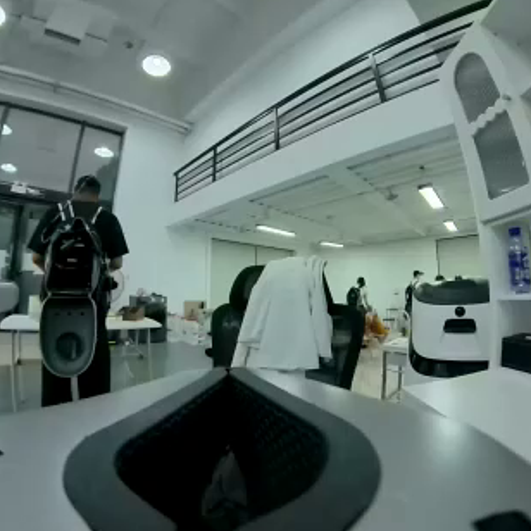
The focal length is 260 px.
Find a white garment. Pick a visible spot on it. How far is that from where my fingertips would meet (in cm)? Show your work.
Where the fingertips would meet: pixel (221, 358), depth: about 10.7 cm
White garment: pixel (287, 323), depth: about 74.8 cm
Ahead = object depth - fingertip depth = 74.8 - 10.7 = 64.1 cm
Right of the fingertips: about 15.5 cm
Down from the fingertips: about 20.8 cm
Total distance = sqrt(ahead^2 + right^2 + down^2) = sqrt(64.1^2 + 15.5^2 + 20.8^2) = 69.1 cm
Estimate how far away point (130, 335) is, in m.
3.792
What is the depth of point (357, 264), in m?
5.720
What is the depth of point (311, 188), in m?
3.999
